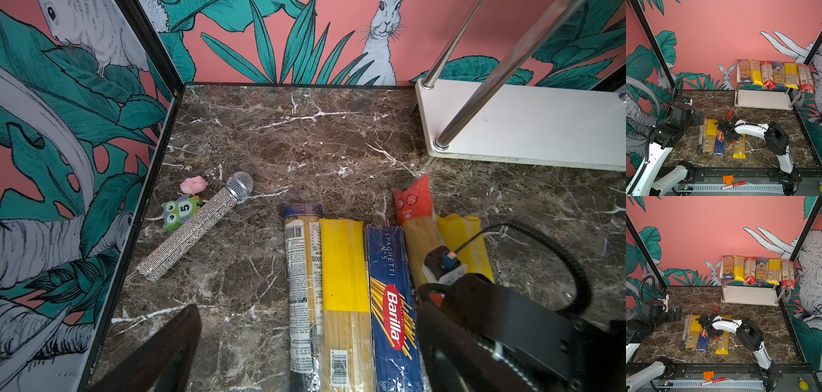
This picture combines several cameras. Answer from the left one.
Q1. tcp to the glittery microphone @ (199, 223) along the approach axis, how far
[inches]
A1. About 10.3in.

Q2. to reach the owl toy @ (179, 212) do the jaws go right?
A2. Nope.

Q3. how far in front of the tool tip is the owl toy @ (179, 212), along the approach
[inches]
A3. About 11.6in.

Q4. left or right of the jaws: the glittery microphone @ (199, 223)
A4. Left.

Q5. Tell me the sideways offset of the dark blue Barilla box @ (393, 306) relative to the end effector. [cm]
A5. Right: 13.7cm.

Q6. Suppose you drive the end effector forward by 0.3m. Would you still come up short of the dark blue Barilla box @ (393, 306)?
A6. Nope.

